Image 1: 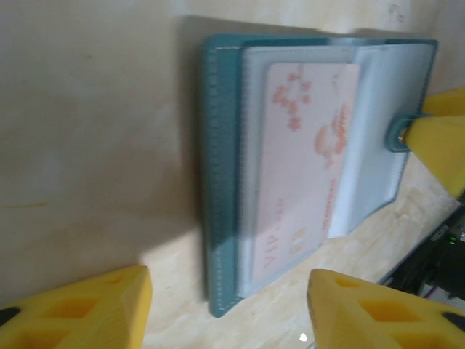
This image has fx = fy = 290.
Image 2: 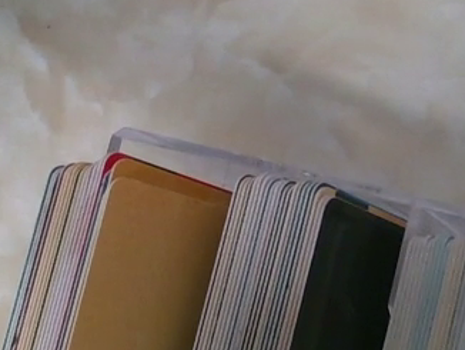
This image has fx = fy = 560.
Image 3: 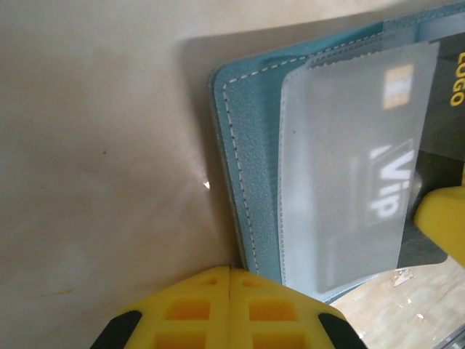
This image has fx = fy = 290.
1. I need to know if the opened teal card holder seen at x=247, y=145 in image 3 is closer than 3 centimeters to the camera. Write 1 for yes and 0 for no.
0
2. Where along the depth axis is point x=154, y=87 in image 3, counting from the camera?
Depth: 6.4 centimeters.
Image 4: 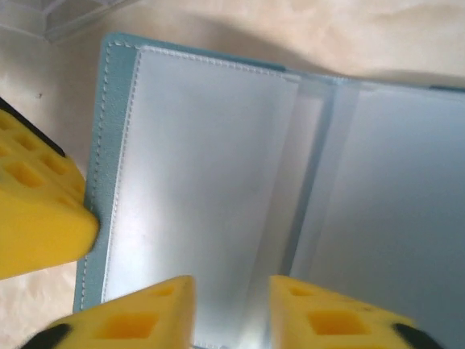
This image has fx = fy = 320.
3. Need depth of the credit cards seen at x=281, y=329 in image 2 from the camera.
The depth is 10.2 centimeters.
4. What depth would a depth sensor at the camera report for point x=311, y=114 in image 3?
Around 7.3 centimeters.
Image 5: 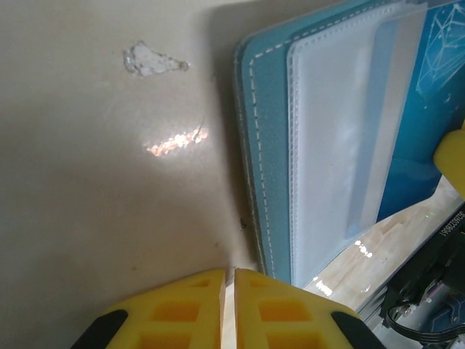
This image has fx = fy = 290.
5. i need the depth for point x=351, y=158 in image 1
Roughly 13.5 centimeters.
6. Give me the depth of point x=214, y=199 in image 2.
Close to 12.1 centimeters.
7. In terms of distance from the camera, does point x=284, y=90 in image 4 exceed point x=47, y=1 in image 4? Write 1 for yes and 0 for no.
0
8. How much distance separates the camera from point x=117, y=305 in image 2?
I'd estimate 10.6 centimeters.
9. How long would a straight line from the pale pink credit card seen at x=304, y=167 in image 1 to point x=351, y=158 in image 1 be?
Roughly 3.7 centimeters in a straight line.
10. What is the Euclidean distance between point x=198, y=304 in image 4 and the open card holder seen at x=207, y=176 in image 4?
That's roughly 4.7 centimeters.
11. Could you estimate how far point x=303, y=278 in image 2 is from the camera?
It's 10.3 centimeters away.
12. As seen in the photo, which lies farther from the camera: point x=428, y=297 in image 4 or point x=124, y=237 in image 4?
Farther: point x=124, y=237 in image 4
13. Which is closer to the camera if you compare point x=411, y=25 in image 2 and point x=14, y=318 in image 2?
Point x=14, y=318 in image 2 is closer.
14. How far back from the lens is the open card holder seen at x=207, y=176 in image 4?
It's roughly 10.8 centimeters from the lens.
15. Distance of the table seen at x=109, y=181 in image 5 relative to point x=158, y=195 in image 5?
1.2 centimeters
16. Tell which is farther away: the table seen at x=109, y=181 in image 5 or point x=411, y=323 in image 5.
Point x=411, y=323 in image 5 is more distant.
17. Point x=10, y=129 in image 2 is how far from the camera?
Approximately 21.2 centimeters.
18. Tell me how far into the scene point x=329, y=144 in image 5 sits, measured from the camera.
The depth is 8.0 centimeters.
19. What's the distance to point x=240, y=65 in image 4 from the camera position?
About 10.1 centimeters.
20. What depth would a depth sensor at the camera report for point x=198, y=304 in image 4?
Around 11.5 centimeters.
